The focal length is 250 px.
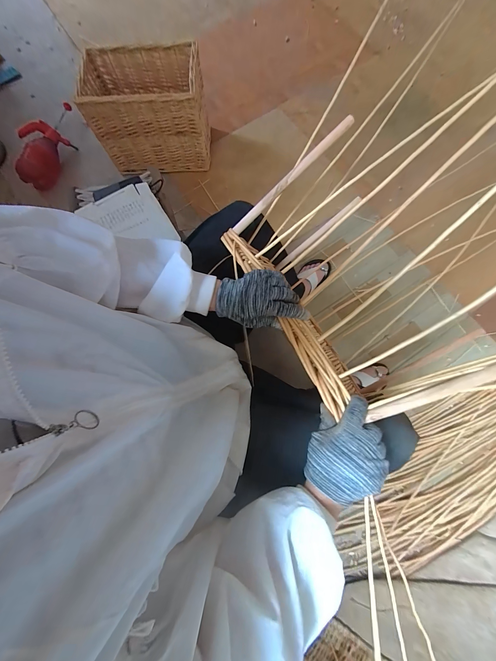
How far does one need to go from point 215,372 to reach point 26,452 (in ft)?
0.91

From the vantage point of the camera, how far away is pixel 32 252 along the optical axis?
26.8 cm

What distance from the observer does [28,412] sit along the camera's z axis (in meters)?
0.17

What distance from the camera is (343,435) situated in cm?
31.5

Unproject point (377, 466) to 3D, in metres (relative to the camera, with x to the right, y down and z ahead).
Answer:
(0.159, 0.168, 0.305)

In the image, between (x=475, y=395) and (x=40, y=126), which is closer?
(x=475, y=395)

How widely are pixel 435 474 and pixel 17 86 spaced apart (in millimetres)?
2560

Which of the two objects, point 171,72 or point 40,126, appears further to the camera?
point 40,126

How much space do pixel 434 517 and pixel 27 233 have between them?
117.7 cm

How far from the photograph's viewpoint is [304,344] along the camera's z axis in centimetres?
37.4

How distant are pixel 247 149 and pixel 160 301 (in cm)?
104.1

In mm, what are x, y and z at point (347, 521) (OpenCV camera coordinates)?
(309, 592, 768)

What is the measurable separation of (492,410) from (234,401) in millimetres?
944

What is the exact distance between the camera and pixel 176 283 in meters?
0.36

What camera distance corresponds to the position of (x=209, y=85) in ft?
4.16

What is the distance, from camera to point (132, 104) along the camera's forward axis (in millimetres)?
831

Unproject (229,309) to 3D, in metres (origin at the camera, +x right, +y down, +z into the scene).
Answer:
(-0.029, -0.033, 0.393)

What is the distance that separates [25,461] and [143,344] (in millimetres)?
185

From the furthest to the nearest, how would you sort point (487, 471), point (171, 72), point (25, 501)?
point (171, 72), point (487, 471), point (25, 501)

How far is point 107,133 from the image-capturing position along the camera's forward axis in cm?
92.4

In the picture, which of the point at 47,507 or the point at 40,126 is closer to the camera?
the point at 47,507

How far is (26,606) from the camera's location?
5.11 inches

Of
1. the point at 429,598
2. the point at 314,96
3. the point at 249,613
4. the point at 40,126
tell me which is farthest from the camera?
the point at 314,96
